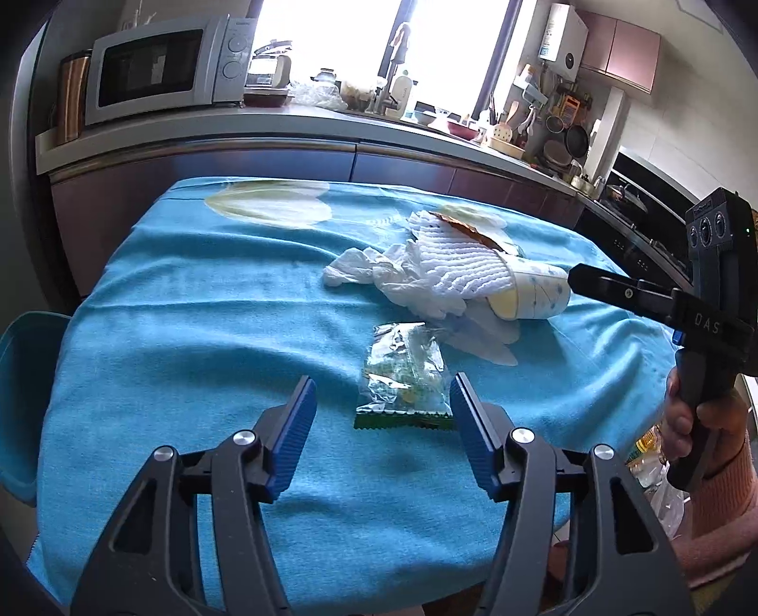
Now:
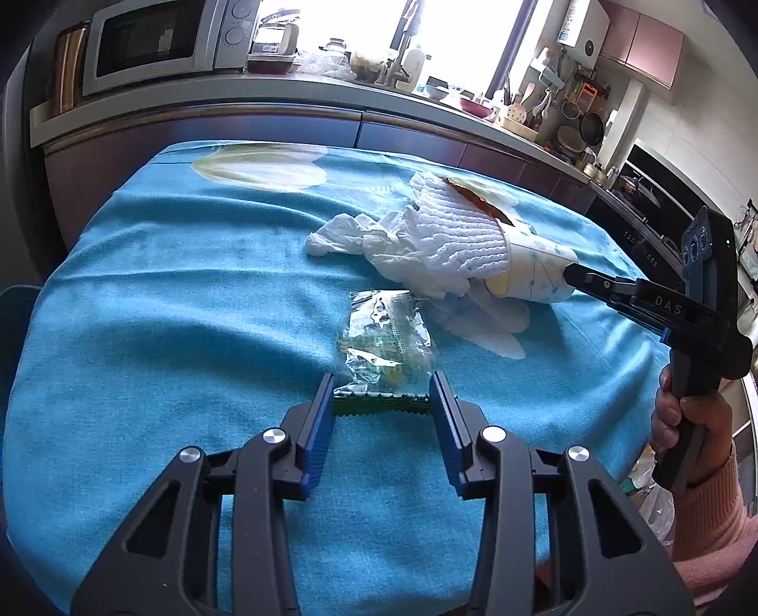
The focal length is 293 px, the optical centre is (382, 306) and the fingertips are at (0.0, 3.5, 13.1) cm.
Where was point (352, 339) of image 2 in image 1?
[373, 366]
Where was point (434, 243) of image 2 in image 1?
[437, 275]
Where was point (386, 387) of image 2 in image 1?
[401, 406]
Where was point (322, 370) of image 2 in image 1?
[349, 381]
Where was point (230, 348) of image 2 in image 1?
[270, 367]
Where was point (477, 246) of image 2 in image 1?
[474, 271]
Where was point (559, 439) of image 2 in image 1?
[551, 429]
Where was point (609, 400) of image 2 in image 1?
[596, 395]
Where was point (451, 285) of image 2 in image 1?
[450, 306]
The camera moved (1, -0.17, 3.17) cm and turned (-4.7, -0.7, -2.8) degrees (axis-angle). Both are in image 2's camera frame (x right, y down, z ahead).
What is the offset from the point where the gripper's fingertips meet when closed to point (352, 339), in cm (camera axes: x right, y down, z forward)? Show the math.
Match in image 1: (373, 366)
Lens distortion: small
Corrected for the turn = (373, 366) rotated by (4.7, 0.7, 2.8) degrees = (374, 341)
Parallax in x = 374 - 352 = 22 px
Pixels from centre = 374 - 382 = -8 px
Depth = (focal length × move right - pixels from centre × move ahead) / parallax = (293 × 1 - (-8) × 3.17) / 22 = (293 - (-25.36)) / 22 = 318.36 / 22 = 14.5 cm
Right of the camera = (x - centre x) × depth / focal length = (352 - 382) × 14.5 / 293 = -1.5 cm
Down from the camera = (y - centre y) × depth / focal length = (339 - 306) × 14.5 / 293 = 1.6 cm
Offset = (right, down, depth) - fingertips = (-1.5, 1.6, 14.5) - (0.0, 3.5, 13.1) = (-1.5, -1.9, 1.4) cm
Between the fingers? no
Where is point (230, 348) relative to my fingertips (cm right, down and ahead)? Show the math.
Match in image 1: (270, 367)
Lens distortion: too large to triangulate
Depth ≈ 12.2 cm
Right of the camera ≈ -7.1 cm
Down from the camera ≈ 1.9 cm
Offset = (right, down, depth) - fingertips = (-7.1, 1.9, 12.2) - (0.0, 3.5, 13.1) = (-7.1, -1.6, -0.9) cm
Between the fingers? no
